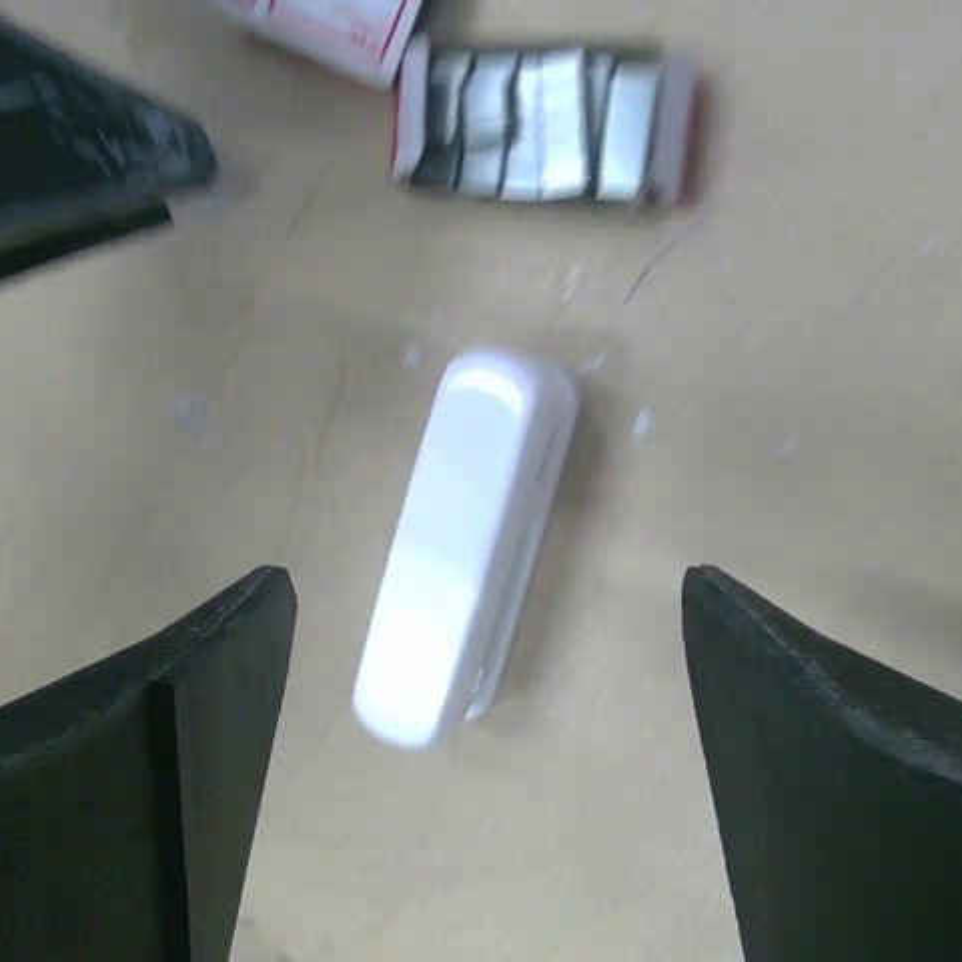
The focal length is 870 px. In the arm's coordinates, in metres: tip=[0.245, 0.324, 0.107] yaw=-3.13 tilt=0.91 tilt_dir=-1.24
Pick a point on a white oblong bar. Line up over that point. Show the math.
White oblong bar: pixel (467, 542)
Where the gripper would land: (625, 535)
Offset right in the image ≈ -0.029 m
Offset up in the image ≈ 0.001 m
Image right, in the arm's axes = (cos(yaw), sin(yaw)) = (cos(-3.13), sin(-3.13)) = (-1.000, -0.012)
Image up, in the arm's axes = (-sin(yaw), cos(yaw)) = (0.012, -1.000)
Move = offset right × image right + offset up × image up = -0.029 × (-1.000, -0.012) + 0.001 × (0.012, -1.000) = (0.029, -0.001) m
New position = tip + move = (0.245, 0.324) + (0.029, -0.001) = (0.274, 0.323) m
Distance to move = √(0.029² + (-0.001)²) = 0.029 m
Lined up already (within 0.02 m)? 0.029 ≥ 0.02, so no
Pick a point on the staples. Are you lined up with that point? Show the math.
Staples: pixel (552, 127)
Where the gripper would land: (625, 535)
Offset right in the image ≈ -0.016 m
Offset up in the image ≈ 0.108 m
Image right, in the arm's axes = (cos(yaw), sin(yaw)) = (cos(-3.13), sin(-3.13)) = (-1.000, -0.012)
Image up, in the arm's axes = (-sin(yaw), cos(yaw)) = (0.012, -1.000)
Move = offset right × image right + offset up × image up = -0.016 × (-1.000, -0.012) + 0.108 × (0.012, -1.000) = (0.017, -0.108) m
New position = tip + move = (0.245, 0.324) + (0.017, -0.108) = (0.262, 0.216) m
Distance to move = √(0.017² + (-0.108)²) = 0.109 m
Lined up (within 0.02 m)? 0.109 ≥ 0.02, so no
